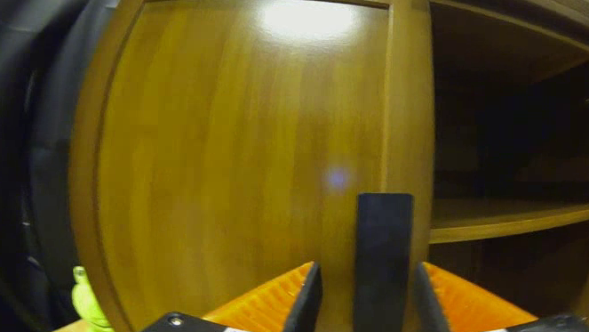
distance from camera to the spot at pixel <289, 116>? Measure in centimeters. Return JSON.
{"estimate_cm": 16.2}
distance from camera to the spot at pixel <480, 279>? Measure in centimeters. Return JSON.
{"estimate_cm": 48.1}
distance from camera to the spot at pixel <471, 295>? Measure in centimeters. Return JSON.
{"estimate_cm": 9.4}
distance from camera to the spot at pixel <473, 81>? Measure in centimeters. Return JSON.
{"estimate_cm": 36.5}
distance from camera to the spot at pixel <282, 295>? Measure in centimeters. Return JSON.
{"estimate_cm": 11.9}
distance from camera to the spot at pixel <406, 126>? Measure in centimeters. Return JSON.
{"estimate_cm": 15.6}
